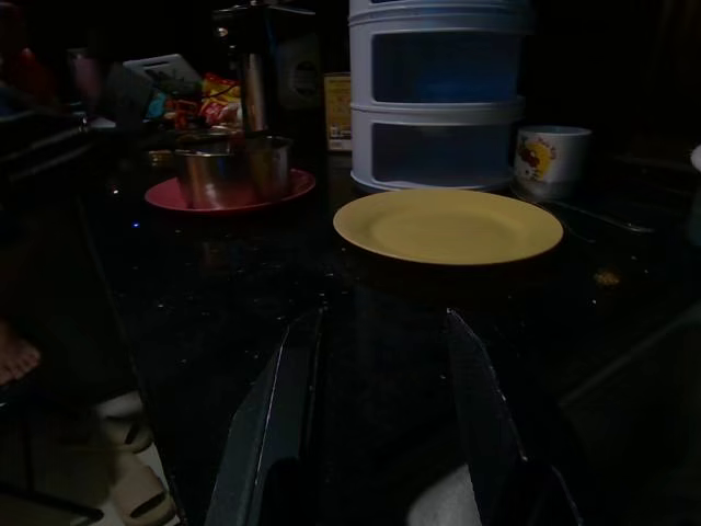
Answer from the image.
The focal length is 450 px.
For the point at (532, 250) and the point at (517, 151), which is farther from the camera?
The point at (517, 151).

Estimate the true distance between the point at (618, 250) and the point at (532, 250). No need to be exact.
0.10 m.

What's the z-distance of the point at (435, 126) from the camera? No need to be exact.
0.54 m.

Would you say the point at (214, 331) or the point at (381, 75) is farther from the camera?
The point at (381, 75).

How far off is the point at (618, 250) from whoever took this picture? No need to be exact.
0.40 m.

Distance of the point at (150, 495) from the lens? No need to be exact.
0.99 m.

Give the 3D distance separating the point at (150, 495) and the point at (214, 331). No need to be exact.
0.92 m.

